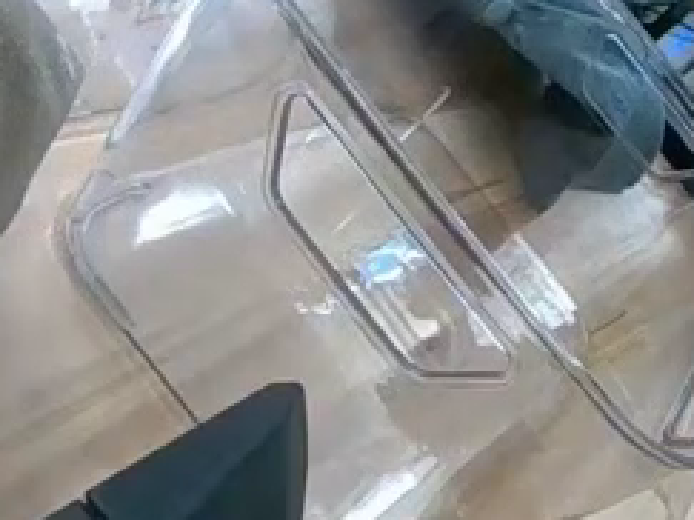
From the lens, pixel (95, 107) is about 310mm away.
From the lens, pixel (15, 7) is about 194mm away.
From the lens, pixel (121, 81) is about 327mm away.
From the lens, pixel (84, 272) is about 267mm away.
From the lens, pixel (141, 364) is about 259mm away.
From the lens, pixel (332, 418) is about 284mm away.
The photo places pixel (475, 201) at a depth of 439mm.
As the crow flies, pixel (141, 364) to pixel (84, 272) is 30mm.
